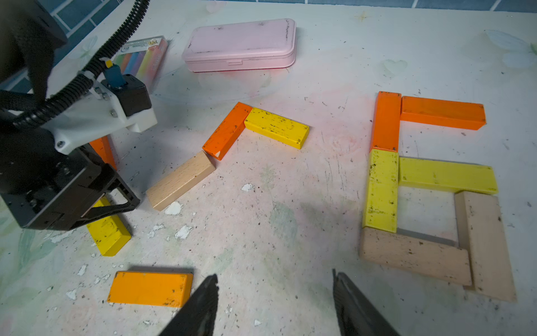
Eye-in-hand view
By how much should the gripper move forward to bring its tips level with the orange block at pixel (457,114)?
17.6 cm
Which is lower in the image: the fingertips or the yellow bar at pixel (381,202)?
the fingertips
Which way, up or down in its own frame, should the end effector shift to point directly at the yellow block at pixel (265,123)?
up
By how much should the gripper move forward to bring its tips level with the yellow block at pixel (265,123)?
20.7 cm
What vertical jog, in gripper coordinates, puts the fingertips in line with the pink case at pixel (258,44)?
up by 12.7 cm
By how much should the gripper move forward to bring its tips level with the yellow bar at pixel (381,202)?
10.6 cm
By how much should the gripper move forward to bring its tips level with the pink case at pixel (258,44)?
30.9 cm
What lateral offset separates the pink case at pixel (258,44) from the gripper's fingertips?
left by 2.5 cm
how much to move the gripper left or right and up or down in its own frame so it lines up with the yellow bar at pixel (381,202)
right by 11.6 cm, down by 2.7 cm
